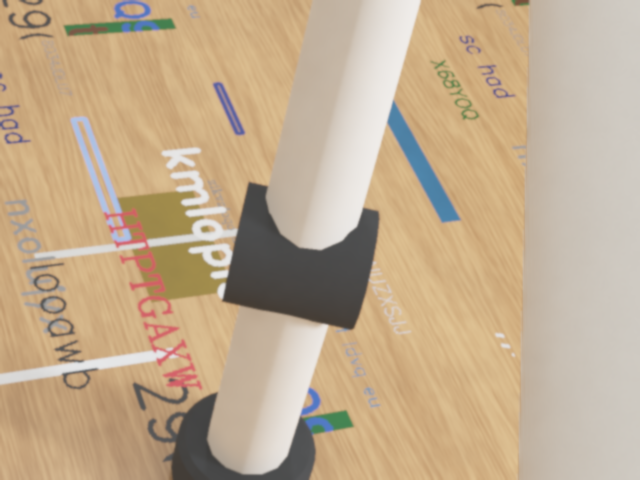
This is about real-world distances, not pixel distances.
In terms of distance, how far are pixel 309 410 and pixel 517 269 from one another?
0.207 metres

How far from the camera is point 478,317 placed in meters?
0.987

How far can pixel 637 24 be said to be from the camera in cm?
25.5

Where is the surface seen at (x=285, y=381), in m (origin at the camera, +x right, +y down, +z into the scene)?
(-0.018, 0.073, 0.762)

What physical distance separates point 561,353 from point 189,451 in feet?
1.990

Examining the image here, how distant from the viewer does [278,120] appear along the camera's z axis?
1.084 m

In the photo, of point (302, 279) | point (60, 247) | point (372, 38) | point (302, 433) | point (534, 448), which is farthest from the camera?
point (60, 247)

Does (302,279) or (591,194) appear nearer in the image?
(591,194)

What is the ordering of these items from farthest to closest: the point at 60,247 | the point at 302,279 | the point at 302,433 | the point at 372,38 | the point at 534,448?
1. the point at 60,247
2. the point at 302,433
3. the point at 302,279
4. the point at 372,38
5. the point at 534,448

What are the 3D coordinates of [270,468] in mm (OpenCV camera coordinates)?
(-28, 127, 823)

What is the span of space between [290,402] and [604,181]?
1.801ft

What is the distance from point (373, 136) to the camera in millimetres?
674

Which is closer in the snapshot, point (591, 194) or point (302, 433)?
point (591, 194)

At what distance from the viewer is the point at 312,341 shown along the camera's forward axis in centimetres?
74.6

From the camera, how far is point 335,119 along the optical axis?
66.2 cm

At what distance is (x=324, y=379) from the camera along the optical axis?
3.029 ft

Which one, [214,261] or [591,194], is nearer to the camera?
[591,194]

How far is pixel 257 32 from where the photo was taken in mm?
1151

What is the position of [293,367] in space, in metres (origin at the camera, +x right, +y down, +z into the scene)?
(-0.014, 0.065, 0.755)

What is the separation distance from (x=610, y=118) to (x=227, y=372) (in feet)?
1.806

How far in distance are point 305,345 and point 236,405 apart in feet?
0.209

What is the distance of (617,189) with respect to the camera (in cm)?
24.1

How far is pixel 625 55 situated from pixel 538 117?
2.0cm
